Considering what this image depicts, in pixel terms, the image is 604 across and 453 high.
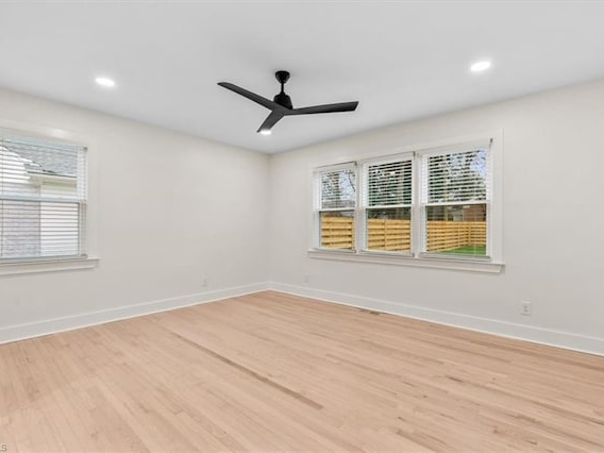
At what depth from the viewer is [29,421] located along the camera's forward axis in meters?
1.89

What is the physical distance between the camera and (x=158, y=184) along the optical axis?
4.45m

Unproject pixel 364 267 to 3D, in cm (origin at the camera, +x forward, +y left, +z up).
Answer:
(468, -91, -60)

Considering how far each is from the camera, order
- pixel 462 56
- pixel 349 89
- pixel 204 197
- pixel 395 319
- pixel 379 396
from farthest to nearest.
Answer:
pixel 204 197, pixel 395 319, pixel 349 89, pixel 462 56, pixel 379 396

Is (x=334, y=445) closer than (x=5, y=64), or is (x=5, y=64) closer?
(x=334, y=445)

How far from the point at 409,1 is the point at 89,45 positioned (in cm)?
237

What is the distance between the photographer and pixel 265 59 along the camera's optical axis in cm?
265

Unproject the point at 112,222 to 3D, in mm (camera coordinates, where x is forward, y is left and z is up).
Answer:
(3984, 2377, 46)

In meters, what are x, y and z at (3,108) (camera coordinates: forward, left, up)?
(3.23, 3.03, 1.19)

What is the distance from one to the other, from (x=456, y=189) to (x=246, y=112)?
2701 mm

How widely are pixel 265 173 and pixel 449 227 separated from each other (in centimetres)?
336

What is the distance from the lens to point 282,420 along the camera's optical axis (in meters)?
1.92

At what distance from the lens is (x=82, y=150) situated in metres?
3.76

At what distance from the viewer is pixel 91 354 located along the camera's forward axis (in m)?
2.89

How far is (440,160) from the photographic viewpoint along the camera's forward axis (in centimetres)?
399

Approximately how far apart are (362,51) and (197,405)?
2867 millimetres

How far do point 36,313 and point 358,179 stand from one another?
4287 mm

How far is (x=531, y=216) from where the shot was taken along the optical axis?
3.32m

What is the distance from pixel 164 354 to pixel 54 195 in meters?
2.23

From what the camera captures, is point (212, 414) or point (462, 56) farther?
point (462, 56)

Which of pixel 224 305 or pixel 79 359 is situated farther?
pixel 224 305

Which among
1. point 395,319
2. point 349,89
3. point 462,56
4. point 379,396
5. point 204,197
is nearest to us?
point 379,396

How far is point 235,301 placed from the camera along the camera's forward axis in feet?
16.5
